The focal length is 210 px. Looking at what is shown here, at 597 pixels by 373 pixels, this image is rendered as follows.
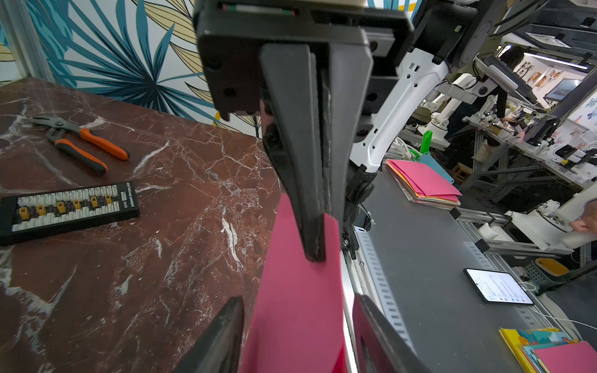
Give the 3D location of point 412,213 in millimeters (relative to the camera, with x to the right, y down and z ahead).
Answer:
(350, 79, 640)

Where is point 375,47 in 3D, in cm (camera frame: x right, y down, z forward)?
(3.9, -6.5, 10.5)

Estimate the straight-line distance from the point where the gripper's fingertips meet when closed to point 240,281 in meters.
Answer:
0.270

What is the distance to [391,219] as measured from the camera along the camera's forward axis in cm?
58.2

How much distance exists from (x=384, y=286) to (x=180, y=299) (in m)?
0.360

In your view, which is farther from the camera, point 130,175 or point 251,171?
point 251,171

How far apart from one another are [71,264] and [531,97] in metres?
0.938

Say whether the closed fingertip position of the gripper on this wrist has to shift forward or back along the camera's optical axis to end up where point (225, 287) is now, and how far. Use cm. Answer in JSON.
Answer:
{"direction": "forward", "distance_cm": 22.3}

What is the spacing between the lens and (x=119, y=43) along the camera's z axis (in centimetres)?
52.9

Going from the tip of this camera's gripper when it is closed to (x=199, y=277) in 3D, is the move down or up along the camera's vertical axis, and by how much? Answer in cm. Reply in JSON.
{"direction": "down", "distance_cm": 8.0}

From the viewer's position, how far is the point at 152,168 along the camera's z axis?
434 mm

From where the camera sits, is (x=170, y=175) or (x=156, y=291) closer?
(x=156, y=291)

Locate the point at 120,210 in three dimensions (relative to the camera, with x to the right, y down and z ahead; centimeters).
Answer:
(-27.9, 3.6, 32.7)

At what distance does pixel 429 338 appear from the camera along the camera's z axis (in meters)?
0.365

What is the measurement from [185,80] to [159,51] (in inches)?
3.19

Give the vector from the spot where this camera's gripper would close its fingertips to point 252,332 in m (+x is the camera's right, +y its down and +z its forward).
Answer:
(-0.022, 0.014, 0.002)

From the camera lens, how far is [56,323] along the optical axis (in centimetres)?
23.2

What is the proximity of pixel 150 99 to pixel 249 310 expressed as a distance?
0.630 m

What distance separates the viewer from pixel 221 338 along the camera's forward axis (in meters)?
0.072

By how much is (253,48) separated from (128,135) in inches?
21.47

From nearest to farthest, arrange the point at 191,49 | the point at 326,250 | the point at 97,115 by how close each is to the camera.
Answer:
the point at 326,250 < the point at 97,115 < the point at 191,49

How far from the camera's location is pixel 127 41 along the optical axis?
52.8cm

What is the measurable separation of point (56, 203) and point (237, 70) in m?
0.396

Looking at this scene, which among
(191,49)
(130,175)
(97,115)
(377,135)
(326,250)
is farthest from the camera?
(191,49)

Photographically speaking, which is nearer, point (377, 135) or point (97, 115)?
point (377, 135)

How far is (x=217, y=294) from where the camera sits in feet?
1.008

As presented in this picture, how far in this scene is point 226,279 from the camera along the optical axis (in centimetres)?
32.6
